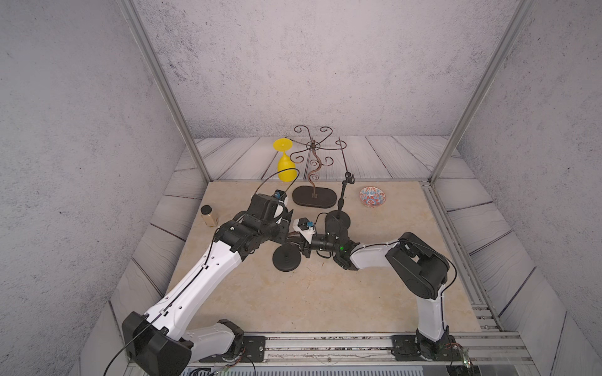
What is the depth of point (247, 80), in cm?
89.8
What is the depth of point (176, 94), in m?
0.927
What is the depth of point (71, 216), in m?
0.543
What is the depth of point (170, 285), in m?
0.890
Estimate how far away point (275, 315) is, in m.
0.818
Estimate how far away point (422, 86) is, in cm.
91.0
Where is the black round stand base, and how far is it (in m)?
(338, 221), 0.742 m
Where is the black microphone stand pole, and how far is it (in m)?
(341, 199), 0.966 m
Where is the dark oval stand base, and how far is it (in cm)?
(325, 197), 117.0 cm
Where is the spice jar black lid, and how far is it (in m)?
(205, 209), 0.999 m
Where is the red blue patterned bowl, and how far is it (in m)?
(371, 196), 1.149 m
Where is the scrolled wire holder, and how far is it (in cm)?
(315, 145), 92.0 cm
